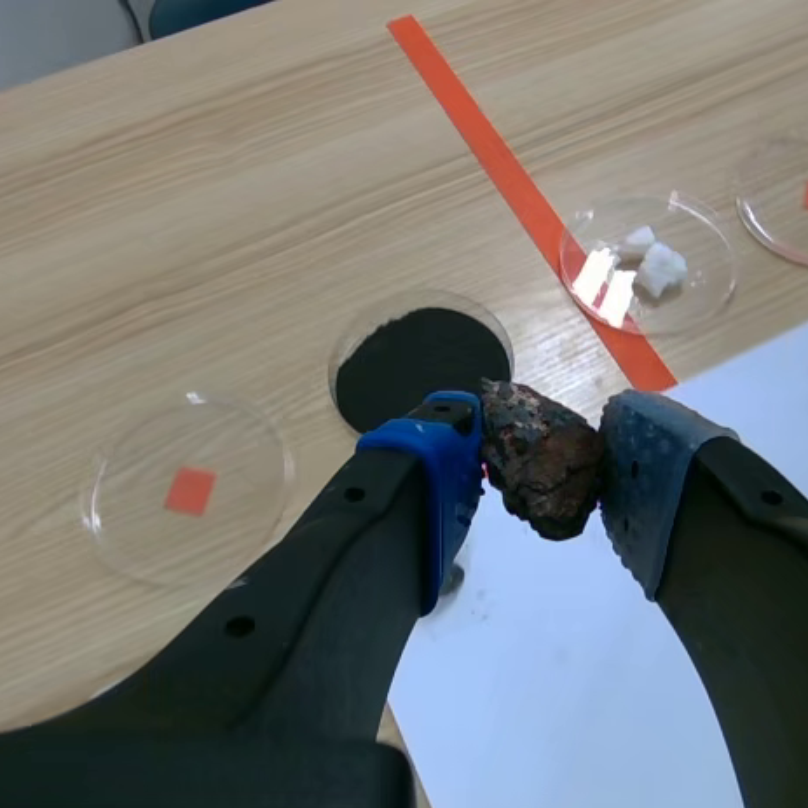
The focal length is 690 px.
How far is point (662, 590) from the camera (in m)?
0.125
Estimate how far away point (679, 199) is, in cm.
38.2
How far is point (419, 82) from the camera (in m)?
0.435
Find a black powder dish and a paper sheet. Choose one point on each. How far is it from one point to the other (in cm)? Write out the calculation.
Black powder dish: at (449, 344), depth ~ 34.1 cm
Paper sheet: at (550, 702), depth ~ 26.7 cm
Offset in the image plane ~ 15.5 cm
Depth offset = 34.1 - 26.7 = 7.4 cm
Straight-line distance = sqrt(offset in the image plane**2 + depth offset**2) = sqrt(15.5**2 + 7.4**2) = 17.2 cm
